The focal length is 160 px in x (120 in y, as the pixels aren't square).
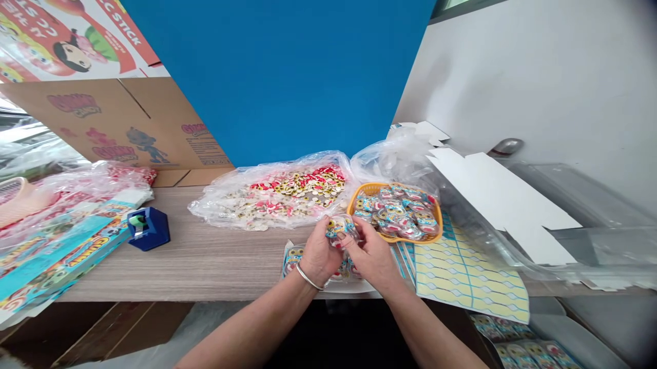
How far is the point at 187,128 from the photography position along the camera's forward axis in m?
0.617

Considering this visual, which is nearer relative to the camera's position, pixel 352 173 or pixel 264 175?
pixel 352 173

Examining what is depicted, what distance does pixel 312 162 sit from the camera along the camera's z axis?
23.71 inches

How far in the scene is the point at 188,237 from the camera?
1.589 ft

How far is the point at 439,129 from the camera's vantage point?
1019 mm

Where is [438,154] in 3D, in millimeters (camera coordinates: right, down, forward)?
(428, -144, 593)

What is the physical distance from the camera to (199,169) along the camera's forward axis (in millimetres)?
754

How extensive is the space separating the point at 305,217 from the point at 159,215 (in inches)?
18.74

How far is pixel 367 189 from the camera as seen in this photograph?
0.554m

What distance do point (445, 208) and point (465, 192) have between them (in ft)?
0.370

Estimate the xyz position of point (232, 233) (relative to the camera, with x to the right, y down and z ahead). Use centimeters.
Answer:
(-27.8, 20.0, 49.0)

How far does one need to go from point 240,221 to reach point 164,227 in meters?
0.235

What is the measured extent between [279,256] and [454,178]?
1.989 ft

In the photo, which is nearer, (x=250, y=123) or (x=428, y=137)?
(x=250, y=123)

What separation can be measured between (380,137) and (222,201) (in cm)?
61.9

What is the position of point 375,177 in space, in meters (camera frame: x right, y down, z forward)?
(0.180, -0.029, 0.554)

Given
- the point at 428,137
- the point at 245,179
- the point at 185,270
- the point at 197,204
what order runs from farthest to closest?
1. the point at 428,137
2. the point at 245,179
3. the point at 197,204
4. the point at 185,270

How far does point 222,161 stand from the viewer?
73.6 cm

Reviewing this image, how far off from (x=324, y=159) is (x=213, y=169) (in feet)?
1.805

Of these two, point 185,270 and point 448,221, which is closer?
point 185,270

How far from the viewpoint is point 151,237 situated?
44.0 centimetres

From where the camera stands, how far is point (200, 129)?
62.0 centimetres

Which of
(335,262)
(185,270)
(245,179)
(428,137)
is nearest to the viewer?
(335,262)
